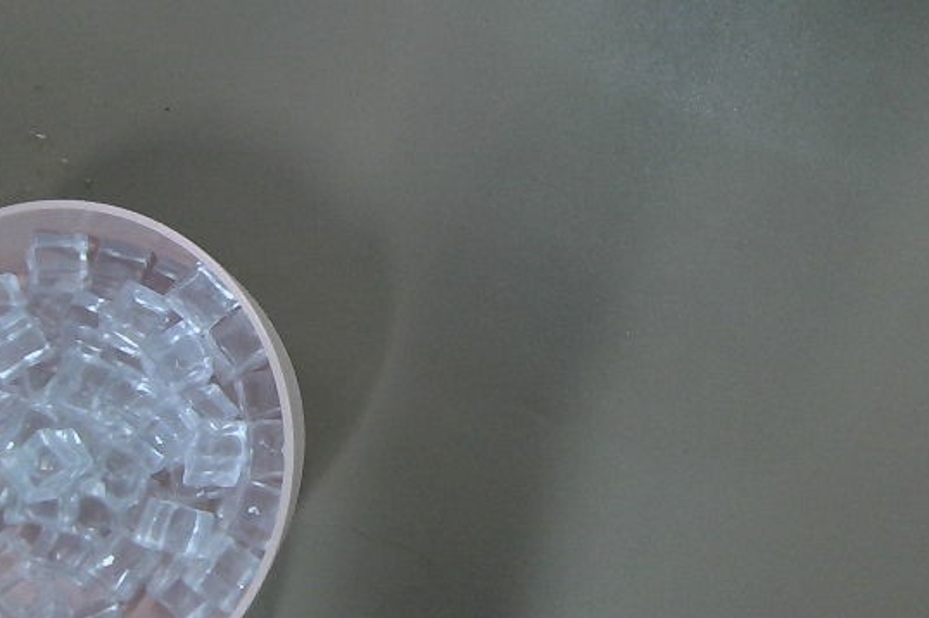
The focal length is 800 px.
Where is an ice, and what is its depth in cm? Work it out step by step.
Pixel: (197, 297)
Endpoints: (184, 278), (218, 319)
Size in the image = √((218 − 184)² + (319 − 278)²) = 53 px
Real size ≈ 2.2 cm
Distance from the camera = focal length × real size / size in the image = 800 × 2.2 / 53 = 33.2 cm
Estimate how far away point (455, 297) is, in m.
0.393
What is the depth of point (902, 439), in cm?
36.5
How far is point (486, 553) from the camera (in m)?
0.381
